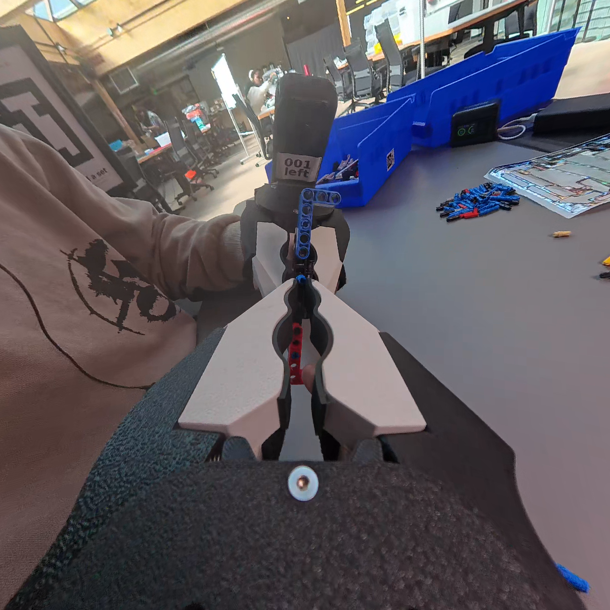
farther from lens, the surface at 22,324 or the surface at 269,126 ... the surface at 269,126
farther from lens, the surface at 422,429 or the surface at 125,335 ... the surface at 125,335
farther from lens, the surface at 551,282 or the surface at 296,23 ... the surface at 296,23
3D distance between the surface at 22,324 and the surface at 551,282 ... 44.2 cm
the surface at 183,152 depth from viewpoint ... 410.9 cm
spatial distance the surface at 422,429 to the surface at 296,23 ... 707.0 cm
